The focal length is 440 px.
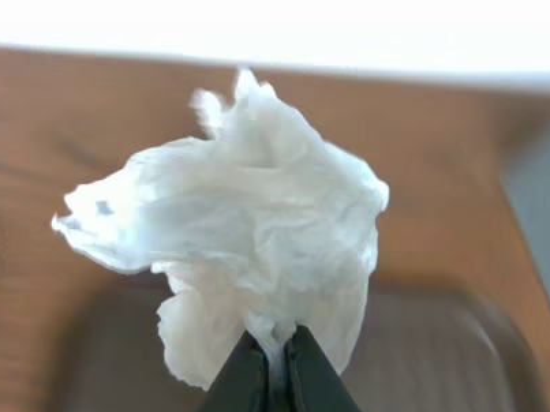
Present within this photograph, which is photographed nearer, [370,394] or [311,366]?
[311,366]

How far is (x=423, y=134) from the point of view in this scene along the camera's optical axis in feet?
1.353

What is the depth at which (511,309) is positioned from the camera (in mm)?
337

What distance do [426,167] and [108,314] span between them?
0.284 meters

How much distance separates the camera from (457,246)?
14.04 inches

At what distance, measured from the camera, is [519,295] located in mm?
344

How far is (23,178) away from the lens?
1.041ft

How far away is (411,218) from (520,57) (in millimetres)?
212

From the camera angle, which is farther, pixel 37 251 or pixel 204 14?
pixel 204 14

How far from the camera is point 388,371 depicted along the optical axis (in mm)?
294

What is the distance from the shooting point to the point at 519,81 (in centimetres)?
45.7

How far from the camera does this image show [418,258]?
34.4 cm

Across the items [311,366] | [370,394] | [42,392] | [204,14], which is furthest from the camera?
[204,14]

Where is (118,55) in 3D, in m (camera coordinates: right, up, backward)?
(-0.141, 0.136, -0.393)

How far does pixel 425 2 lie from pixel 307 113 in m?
0.135

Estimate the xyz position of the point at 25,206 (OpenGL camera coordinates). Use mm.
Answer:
(-174, 0, -307)

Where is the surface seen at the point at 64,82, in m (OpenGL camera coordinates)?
(-0.177, 0.104, -0.368)

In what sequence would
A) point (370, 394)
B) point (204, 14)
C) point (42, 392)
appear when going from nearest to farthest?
point (42, 392), point (370, 394), point (204, 14)

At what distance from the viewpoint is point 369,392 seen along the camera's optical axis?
0.286 m

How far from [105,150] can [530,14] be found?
1.243 feet

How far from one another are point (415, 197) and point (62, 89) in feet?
1.014

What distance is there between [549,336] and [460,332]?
73mm
